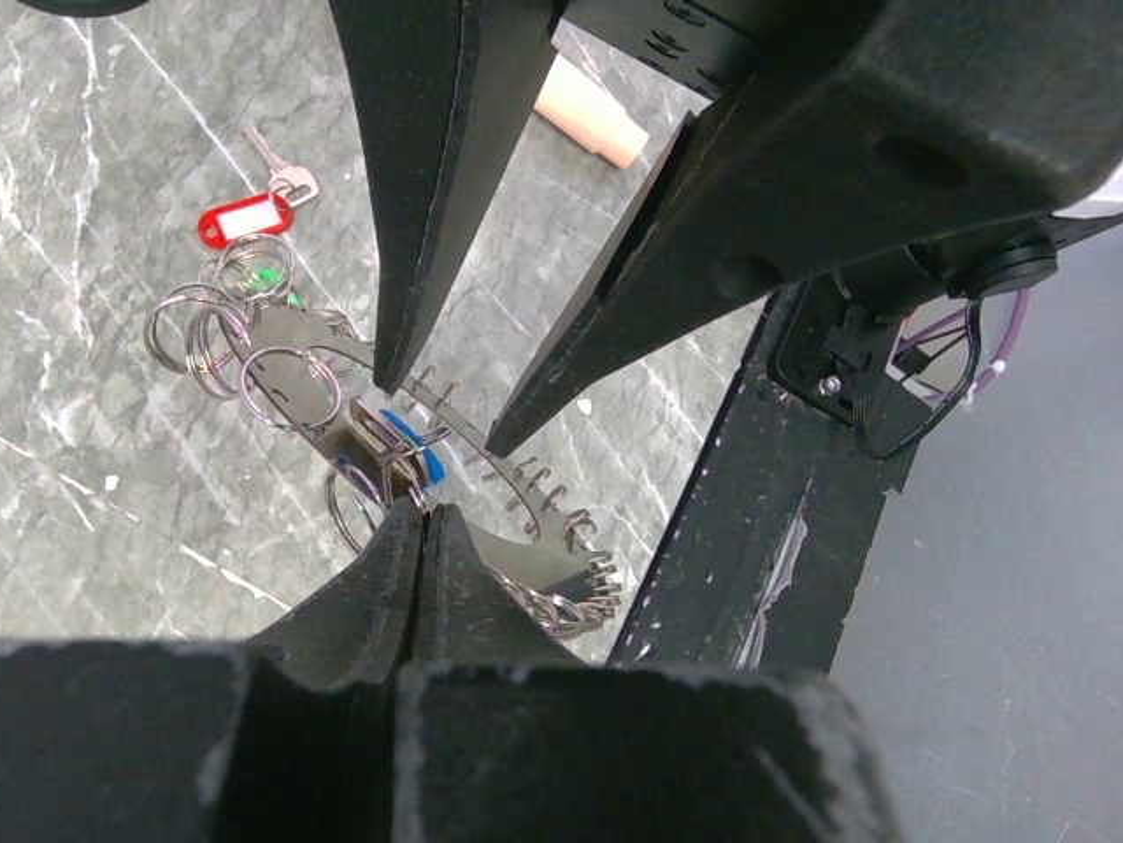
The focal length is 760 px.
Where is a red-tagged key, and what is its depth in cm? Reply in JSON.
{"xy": [260, 215], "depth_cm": 39.5}
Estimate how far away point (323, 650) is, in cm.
7.7
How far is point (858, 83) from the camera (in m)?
0.058
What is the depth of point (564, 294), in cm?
43.5
